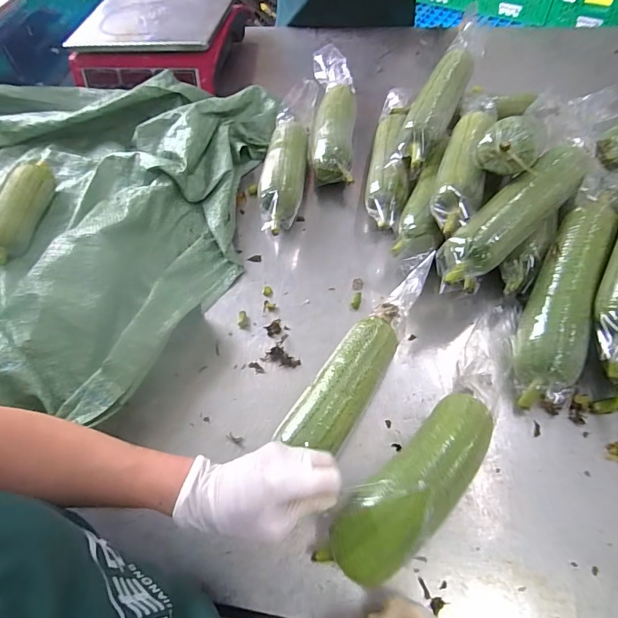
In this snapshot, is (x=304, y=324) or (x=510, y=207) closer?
(x=510, y=207)

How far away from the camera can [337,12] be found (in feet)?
3.10

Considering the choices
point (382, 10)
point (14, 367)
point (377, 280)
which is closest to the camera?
point (14, 367)

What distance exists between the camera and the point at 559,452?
0.43m

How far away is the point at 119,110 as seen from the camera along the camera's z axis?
76.2 cm

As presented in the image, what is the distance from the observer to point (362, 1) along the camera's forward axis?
3.047 feet

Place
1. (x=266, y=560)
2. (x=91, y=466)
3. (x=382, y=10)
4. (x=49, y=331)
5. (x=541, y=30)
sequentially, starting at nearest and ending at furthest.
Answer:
(x=91, y=466), (x=266, y=560), (x=49, y=331), (x=541, y=30), (x=382, y=10)

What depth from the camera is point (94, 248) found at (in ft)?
1.72

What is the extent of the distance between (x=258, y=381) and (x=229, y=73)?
81.5cm

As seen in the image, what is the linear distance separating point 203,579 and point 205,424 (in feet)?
0.50

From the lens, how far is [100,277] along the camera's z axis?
0.52 metres

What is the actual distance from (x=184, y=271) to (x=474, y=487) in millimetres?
445

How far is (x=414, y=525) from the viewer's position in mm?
335

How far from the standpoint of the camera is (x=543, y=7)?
81.76 inches

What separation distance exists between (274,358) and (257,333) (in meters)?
0.05

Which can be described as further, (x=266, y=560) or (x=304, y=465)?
(x=266, y=560)

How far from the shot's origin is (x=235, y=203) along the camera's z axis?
26.15 inches

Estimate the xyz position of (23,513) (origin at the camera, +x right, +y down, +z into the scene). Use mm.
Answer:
(-161, 115, 231)

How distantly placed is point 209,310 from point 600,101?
2.395ft

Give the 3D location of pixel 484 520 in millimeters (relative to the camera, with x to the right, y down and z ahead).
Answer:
(171, 207, 401)

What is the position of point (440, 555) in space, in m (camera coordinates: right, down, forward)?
(0.125, 0.235, 0.390)

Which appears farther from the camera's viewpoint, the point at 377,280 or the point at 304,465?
the point at 377,280

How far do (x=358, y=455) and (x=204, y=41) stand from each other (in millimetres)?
757
